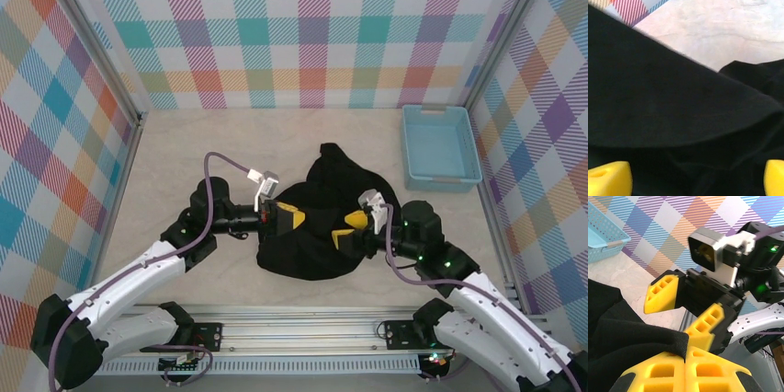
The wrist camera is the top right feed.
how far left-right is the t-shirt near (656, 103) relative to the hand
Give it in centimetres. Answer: It comes to 1.9 centimetres left.
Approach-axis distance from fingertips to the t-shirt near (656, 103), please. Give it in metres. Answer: Something like 0.026 metres.
